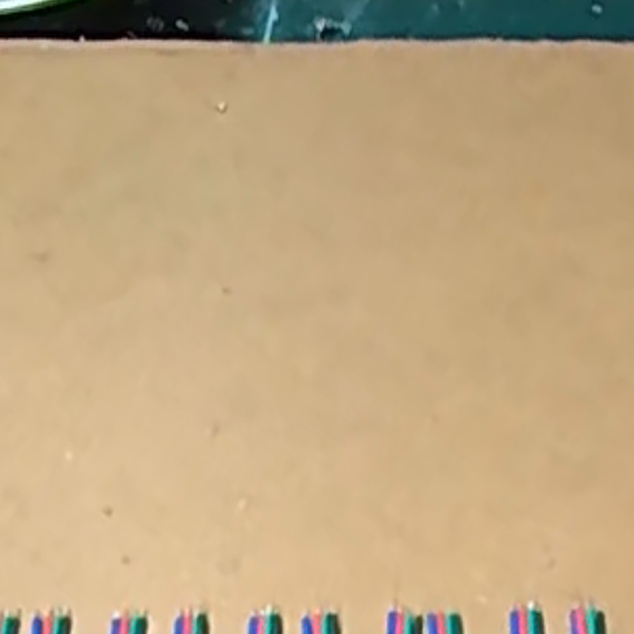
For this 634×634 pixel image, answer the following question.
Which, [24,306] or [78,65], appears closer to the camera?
[24,306]

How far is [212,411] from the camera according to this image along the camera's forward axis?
25.9 centimetres

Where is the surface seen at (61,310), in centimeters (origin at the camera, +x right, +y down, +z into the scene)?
(-5.6, -0.2, 27.5)

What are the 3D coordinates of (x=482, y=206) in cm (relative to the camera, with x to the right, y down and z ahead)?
(3.9, -2.6, 28.4)

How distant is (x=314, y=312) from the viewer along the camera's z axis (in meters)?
0.272

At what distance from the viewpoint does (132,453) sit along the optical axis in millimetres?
255

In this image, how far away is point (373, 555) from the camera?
241mm

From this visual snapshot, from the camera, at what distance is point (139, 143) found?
0.298 meters

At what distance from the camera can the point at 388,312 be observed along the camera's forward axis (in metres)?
0.271

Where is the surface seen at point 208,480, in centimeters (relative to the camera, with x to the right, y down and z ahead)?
(-2.2, 3.3, 25.1)

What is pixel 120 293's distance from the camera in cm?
27.6

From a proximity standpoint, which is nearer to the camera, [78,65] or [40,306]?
[40,306]

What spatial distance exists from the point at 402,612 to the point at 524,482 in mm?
37

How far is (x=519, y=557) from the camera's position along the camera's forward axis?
239 mm

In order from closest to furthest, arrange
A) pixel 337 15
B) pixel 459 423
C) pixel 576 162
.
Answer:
1. pixel 459 423
2. pixel 576 162
3. pixel 337 15

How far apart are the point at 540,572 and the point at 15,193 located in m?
0.151

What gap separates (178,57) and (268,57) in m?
0.023

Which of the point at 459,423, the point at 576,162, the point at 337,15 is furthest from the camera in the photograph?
the point at 337,15

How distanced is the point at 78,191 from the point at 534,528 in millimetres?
133

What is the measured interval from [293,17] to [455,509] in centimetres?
18.6

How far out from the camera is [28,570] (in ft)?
0.793

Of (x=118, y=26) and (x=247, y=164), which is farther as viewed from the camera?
(x=118, y=26)

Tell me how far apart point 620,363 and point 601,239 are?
3.2cm
